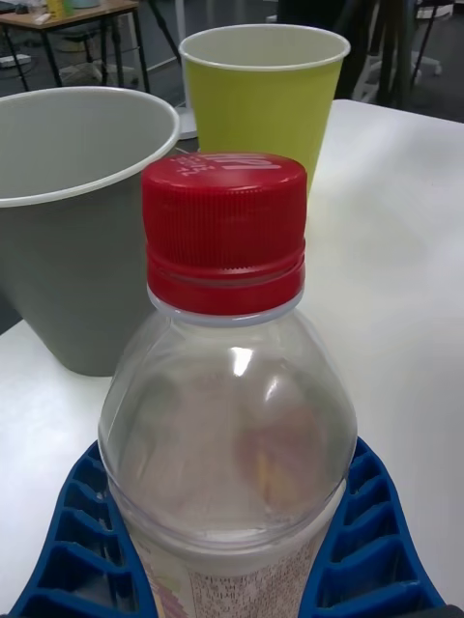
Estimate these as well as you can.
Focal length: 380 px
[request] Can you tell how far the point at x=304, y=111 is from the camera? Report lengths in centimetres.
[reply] around 44.3 centimetres
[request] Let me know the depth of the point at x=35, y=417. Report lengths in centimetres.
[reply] around 37.9 centimetres
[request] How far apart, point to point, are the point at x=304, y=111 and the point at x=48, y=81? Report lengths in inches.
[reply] around 131.6 inches
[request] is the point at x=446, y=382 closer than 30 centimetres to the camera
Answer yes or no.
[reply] no
